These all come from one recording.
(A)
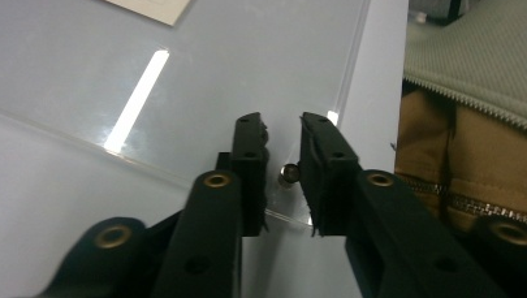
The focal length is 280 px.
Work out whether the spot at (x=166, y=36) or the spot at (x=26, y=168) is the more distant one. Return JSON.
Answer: {"value": "spot at (x=166, y=36)"}
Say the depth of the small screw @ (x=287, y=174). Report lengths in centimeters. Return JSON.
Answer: {"value_cm": 11}
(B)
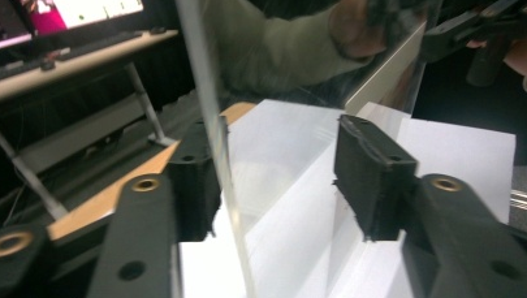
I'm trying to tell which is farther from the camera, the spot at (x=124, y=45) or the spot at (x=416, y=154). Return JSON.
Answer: {"value": "spot at (x=124, y=45)"}
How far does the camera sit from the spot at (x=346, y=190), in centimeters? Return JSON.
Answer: {"value_cm": 10}
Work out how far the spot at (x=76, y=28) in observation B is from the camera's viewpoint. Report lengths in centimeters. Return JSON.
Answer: {"value_cm": 150}
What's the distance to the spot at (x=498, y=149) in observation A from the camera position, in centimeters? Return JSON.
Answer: {"value_cm": 14}
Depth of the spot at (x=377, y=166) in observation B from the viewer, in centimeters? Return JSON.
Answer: {"value_cm": 8}
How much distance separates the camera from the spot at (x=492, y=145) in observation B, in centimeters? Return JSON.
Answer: {"value_cm": 44}
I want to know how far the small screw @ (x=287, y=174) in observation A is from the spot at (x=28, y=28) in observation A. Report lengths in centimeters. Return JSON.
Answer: {"value_cm": 13}
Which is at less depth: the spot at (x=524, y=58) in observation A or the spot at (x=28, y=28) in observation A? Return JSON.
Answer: {"value": "spot at (x=28, y=28) in observation A"}
